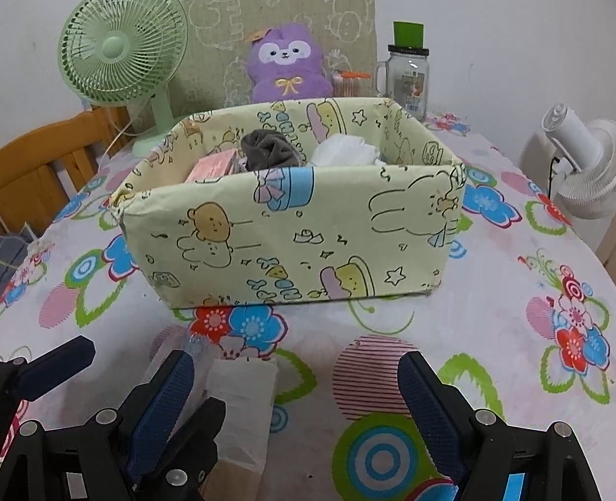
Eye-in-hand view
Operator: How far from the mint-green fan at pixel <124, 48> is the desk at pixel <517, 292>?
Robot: 53.6 centimetres
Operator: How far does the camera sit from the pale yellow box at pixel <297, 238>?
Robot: 15.7 centimetres
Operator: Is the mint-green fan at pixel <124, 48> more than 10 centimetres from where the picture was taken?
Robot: Yes
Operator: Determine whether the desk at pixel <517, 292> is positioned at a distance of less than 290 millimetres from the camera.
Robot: Yes
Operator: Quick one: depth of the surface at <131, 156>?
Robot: 48.2 centimetres
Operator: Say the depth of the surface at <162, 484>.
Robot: 6.4 centimetres
